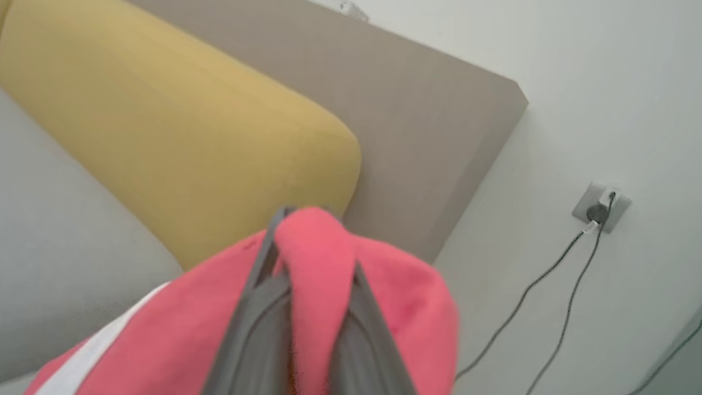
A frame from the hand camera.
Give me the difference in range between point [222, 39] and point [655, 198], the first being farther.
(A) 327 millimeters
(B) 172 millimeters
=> B
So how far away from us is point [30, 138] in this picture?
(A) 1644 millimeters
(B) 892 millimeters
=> B
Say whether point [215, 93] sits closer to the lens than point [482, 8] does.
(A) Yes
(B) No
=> A
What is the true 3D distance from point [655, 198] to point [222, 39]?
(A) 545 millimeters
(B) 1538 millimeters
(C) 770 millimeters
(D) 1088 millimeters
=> D
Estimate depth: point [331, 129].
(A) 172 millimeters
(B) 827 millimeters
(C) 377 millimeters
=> B
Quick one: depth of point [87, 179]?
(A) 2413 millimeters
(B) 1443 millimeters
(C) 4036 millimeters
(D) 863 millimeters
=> D
